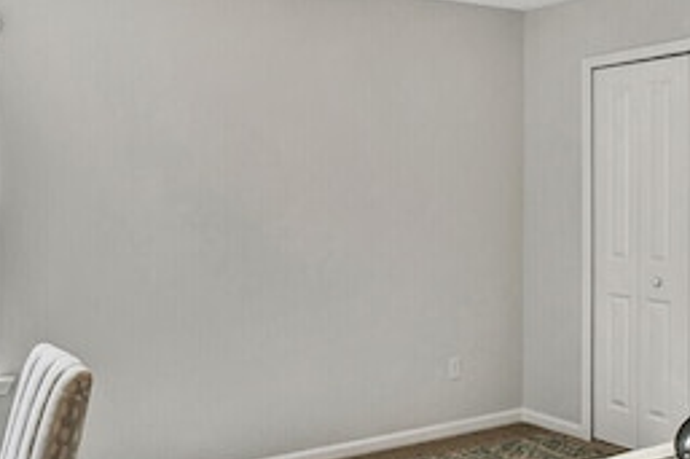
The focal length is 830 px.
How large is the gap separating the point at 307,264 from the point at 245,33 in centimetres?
118

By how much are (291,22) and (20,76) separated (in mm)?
1355

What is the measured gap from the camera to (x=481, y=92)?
4812 mm

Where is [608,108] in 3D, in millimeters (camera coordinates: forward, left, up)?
(4483, -1407, 650)

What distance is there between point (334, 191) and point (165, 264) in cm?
98

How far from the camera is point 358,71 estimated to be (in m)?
4.37

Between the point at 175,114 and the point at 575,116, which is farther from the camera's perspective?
the point at 575,116

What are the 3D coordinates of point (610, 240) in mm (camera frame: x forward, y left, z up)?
(4501, -1425, -56)

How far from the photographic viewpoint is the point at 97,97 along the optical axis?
11.9 ft

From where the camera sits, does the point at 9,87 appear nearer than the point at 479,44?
Yes

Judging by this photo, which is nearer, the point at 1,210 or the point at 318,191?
the point at 1,210

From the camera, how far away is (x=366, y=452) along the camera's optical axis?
14.4 feet

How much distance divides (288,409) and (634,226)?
2.02 meters

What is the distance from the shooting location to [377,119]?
4437 millimetres

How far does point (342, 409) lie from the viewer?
14.3 ft

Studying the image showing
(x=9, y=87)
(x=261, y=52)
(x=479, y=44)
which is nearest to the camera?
(x=9, y=87)

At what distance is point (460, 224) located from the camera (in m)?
4.75

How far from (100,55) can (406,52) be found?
169cm

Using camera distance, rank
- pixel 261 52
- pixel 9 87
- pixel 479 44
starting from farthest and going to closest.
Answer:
1. pixel 479 44
2. pixel 261 52
3. pixel 9 87

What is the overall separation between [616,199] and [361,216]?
1366 millimetres

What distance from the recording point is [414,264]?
459 cm

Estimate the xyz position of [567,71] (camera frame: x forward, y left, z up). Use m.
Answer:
(4.69, -1.25, 0.89)

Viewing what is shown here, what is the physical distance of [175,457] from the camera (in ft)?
12.6
